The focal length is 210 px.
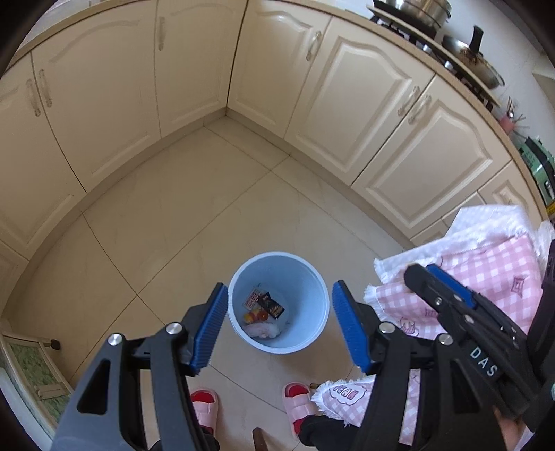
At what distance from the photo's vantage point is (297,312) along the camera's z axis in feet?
2.100

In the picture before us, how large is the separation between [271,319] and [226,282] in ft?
0.645

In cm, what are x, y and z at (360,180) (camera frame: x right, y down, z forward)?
(36.5, -23.4, 90.3)

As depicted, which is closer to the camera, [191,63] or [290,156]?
[191,63]

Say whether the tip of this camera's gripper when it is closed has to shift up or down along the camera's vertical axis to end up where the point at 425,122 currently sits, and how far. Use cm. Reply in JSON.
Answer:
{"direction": "up", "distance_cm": 42.2}

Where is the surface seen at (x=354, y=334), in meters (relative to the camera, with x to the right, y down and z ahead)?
(0.033, 0.045, 0.082)

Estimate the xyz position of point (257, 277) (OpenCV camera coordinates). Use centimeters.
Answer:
(-6.6, 13.5, 63.3)

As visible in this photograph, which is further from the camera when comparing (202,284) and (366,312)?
(202,284)

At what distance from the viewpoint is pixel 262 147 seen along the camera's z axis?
105.1 centimetres

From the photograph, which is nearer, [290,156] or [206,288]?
[206,288]

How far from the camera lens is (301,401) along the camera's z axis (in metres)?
0.523

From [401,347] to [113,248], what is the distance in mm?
879

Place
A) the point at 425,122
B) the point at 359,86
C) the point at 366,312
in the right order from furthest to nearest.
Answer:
the point at 359,86
the point at 425,122
the point at 366,312

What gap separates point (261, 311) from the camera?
68.1 cm

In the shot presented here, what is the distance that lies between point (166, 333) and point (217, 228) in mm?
743

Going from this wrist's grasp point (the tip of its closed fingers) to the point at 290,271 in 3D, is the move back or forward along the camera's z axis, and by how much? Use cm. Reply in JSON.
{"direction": "forward", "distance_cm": 44.9}

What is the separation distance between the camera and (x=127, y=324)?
53.5cm

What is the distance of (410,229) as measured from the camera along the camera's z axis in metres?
0.886

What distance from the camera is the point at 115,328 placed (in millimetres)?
513

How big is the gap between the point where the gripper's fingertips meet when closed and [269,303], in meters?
0.606

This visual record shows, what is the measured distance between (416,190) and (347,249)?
0.403 m

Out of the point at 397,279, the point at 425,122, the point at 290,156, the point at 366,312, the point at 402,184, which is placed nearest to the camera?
the point at 366,312

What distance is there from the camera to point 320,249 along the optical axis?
86.4 cm

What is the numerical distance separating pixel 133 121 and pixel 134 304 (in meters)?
0.682

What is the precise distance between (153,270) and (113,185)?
0.463 meters

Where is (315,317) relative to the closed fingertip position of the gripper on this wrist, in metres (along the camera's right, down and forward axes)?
(0.094, 0.184, 0.388)

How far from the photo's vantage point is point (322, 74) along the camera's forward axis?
0.650m
